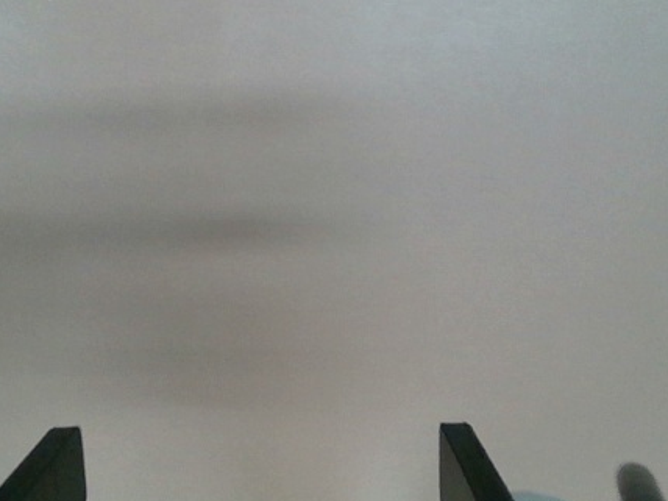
Q1. Please tell me the depth of pixel x=239, y=453 as seen from the camera. Tell me briefly.
A1. Pixel x=239, y=453 lies at roughly 66.6 centimeters from the camera.

Q2. Please tell me the depth of pixel x=365, y=85 as seen from the camera. Tell me briefly.
A2. Pixel x=365, y=85 lies at roughly 53.8 centimeters from the camera.

Q3. Please tell me the depth of pixel x=292, y=231 as seen from the camera. Tell me briefly.
A3. Pixel x=292, y=231 lies at roughly 58.4 centimeters from the camera.

Q4. Please tell me the depth of pixel x=523, y=387 as seen from the camera. Tell me briefly.
A4. Pixel x=523, y=387 lies at roughly 63.3 centimeters from the camera.

Q5. Please tell me the depth of pixel x=465, y=381 as seen from the camera. Tell me briefly.
A5. Pixel x=465, y=381 lies at roughly 63.2 centimeters from the camera.

Q6. Please tell me the depth of pixel x=283, y=153 as seen from the camera. Tell me briefly.
A6. Pixel x=283, y=153 lies at roughly 55.9 centimeters from the camera.

Q7. Let me know the depth of pixel x=21, y=440. Tell me briefly.
A7. Pixel x=21, y=440 is at a depth of 66.7 centimeters.

